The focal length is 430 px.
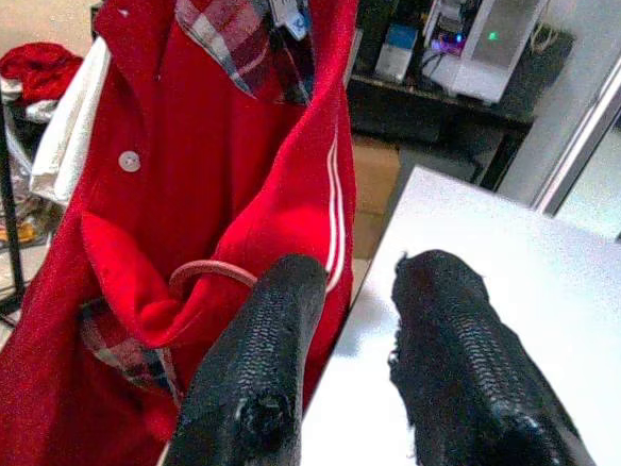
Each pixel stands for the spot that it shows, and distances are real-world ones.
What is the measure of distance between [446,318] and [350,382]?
7.07 inches

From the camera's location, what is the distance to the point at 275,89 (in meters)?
0.23

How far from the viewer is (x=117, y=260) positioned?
0.23 meters

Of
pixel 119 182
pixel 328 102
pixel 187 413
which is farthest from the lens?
pixel 119 182

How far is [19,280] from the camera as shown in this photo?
45.37 inches

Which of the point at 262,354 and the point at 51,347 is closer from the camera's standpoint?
the point at 262,354

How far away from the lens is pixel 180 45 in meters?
0.22

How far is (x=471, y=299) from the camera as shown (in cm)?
7.6

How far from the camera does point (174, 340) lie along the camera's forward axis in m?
0.22

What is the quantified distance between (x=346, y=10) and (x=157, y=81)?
10.7 cm

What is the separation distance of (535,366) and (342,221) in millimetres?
158

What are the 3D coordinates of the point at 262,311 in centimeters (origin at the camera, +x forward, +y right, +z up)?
(7.2, -0.8, -1.3)

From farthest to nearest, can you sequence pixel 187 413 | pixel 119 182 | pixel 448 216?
1. pixel 448 216
2. pixel 119 182
3. pixel 187 413

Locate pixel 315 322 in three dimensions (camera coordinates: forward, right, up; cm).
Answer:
(9.3, 0.1, -2.0)

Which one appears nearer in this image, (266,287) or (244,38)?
(266,287)

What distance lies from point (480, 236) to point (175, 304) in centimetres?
36.5

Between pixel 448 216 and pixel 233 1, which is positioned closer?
pixel 233 1

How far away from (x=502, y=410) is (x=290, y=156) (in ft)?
0.50

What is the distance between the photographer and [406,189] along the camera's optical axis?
533mm

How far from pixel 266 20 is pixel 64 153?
512mm

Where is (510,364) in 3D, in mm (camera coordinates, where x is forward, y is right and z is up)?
(61, 29, -19)

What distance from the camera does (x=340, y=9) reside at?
18.1 centimetres

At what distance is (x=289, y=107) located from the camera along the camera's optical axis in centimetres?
23.4
